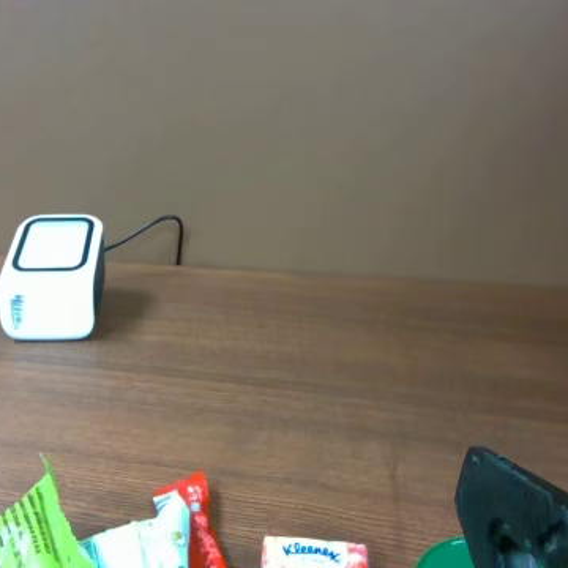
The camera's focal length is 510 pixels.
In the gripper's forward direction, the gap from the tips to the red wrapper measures 16.0 cm.
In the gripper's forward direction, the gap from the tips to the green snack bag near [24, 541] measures 10.1 cm.
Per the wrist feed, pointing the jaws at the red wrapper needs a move down.
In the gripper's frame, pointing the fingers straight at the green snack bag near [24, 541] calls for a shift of 9.2 cm left and 14.8 cm down.
